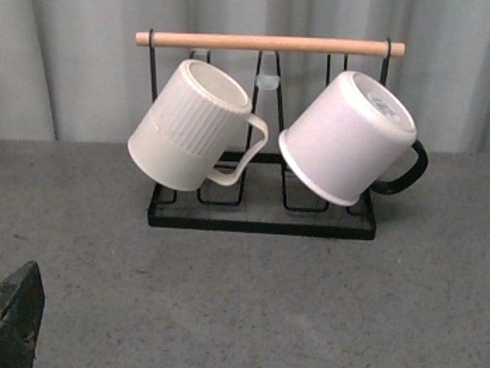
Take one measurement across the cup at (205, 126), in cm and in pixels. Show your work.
Actual size ≈ 11.5 cm
Endpoints: (165, 186), (236, 83)
Size in the image = √((236 - 165)² + (186 - 83)²) = 125 px
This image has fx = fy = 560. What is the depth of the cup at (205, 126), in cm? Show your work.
Distance = focal length · actual size / size in the image = 560 · 11.5 / 125 = 51.5 cm
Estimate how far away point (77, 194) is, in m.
0.609
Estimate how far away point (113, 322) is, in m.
0.454
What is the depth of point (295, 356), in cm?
42.5
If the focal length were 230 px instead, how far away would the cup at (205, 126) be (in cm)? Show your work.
Distance = focal length · actual size / size in the image = 230 · 11.5 / 125 = 21.2 cm
